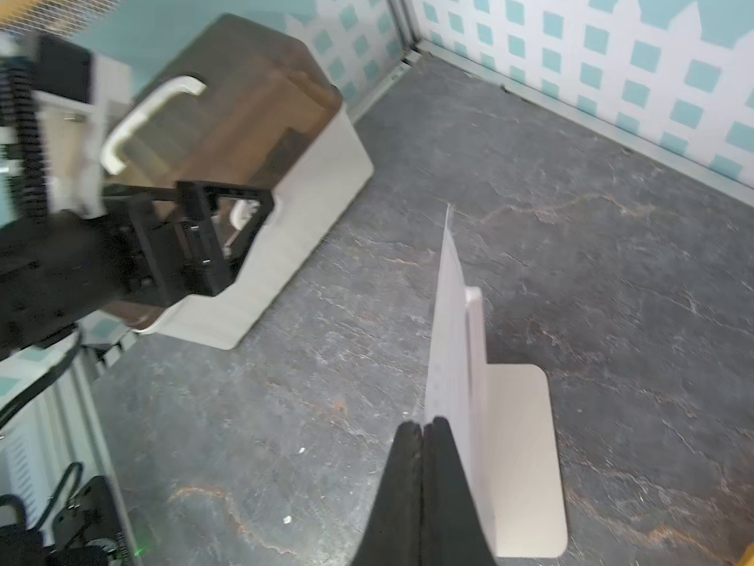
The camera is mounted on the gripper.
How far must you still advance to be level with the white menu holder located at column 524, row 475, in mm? 167
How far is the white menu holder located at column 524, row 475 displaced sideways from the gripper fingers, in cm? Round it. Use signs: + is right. +9
